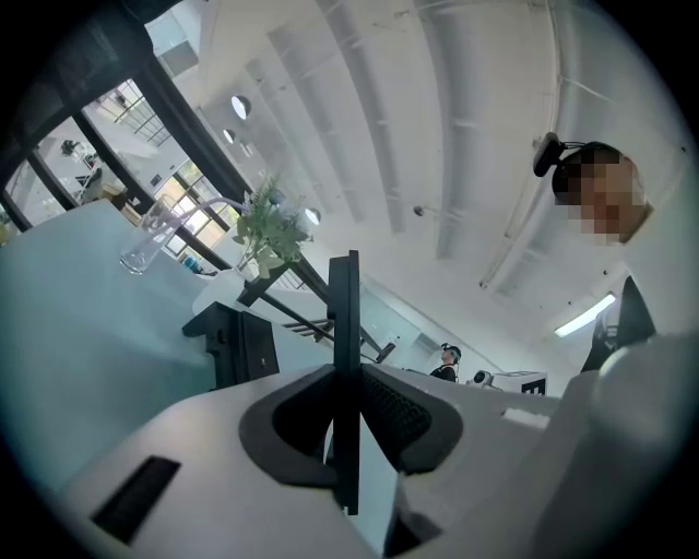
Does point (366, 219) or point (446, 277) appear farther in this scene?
point (366, 219)

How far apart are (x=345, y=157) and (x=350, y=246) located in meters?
2.380

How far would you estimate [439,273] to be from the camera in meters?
3.483

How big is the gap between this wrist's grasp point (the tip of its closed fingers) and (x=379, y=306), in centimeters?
536.5

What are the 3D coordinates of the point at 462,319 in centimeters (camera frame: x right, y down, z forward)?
(225.0, 78.0, 285.7)

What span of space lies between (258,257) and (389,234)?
4524mm

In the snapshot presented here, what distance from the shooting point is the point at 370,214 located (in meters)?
4.507

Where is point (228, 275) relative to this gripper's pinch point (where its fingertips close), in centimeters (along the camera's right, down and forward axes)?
(-23.4, -6.2, 16.1)

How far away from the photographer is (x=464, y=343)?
104.13 inches

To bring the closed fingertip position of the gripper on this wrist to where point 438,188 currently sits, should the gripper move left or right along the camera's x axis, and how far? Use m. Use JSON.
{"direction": "right", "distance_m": 1.486}

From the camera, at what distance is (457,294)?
312.5cm

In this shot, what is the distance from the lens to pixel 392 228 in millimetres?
4158

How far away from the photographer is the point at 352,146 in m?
3.117

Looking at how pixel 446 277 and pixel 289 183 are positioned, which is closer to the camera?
pixel 446 277

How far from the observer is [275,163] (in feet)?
14.976

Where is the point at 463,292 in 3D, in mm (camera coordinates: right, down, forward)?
(2429, 253, 3090)

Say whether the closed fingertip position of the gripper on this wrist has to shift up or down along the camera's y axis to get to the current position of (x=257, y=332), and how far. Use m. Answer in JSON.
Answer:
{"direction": "down", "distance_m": 0.030}

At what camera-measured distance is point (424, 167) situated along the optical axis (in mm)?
2431

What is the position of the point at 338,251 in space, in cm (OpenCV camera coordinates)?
(-33.3, -85.5, 486.8)

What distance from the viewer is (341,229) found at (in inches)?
203.16

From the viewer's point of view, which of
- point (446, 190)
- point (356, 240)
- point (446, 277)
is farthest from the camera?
point (356, 240)

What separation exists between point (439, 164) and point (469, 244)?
5.413 feet

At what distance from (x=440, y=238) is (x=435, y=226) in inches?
12.09

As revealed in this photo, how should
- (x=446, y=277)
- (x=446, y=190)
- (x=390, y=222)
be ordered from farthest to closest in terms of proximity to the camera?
(x=390, y=222), (x=446, y=277), (x=446, y=190)

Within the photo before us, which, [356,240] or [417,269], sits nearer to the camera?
[417,269]

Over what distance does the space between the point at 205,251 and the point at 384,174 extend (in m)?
3.661

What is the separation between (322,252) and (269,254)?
5000 mm
